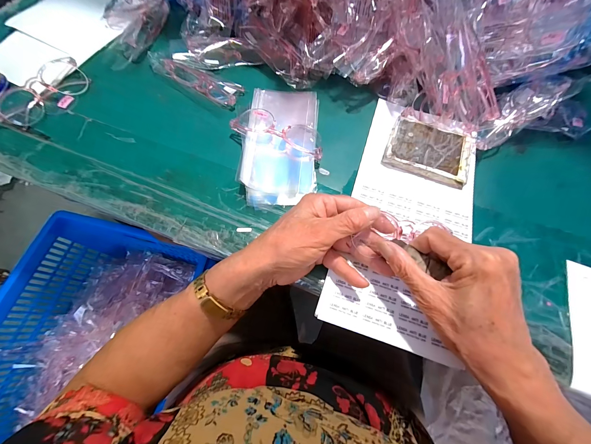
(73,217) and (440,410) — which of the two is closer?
(440,410)

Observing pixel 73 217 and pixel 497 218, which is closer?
pixel 497 218

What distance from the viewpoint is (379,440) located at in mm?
239

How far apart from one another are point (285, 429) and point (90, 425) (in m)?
0.15

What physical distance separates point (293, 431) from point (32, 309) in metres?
0.86

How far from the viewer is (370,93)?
385mm

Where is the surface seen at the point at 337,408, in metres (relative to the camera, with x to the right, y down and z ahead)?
(0.046, 0.204, 0.280)

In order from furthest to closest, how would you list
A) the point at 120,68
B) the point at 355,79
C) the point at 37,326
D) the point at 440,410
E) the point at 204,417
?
the point at 37,326 → the point at 440,410 → the point at 120,68 → the point at 355,79 → the point at 204,417

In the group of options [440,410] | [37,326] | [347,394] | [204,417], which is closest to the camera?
[204,417]

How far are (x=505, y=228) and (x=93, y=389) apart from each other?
462mm

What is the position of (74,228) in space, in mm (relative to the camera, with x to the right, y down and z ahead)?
(-657, 19, 758)

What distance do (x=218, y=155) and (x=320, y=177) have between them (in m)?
0.14

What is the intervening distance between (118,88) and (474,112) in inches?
19.19

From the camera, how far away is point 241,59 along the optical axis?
39.9 centimetres

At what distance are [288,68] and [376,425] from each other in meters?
0.48

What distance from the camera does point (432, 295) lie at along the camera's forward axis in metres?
0.20

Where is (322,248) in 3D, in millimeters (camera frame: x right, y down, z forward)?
(23, 23, 216)

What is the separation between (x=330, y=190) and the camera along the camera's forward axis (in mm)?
318

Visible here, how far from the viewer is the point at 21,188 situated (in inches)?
44.19

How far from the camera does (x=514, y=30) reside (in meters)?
0.31

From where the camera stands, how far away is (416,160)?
0.31 meters

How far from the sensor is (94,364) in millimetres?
250
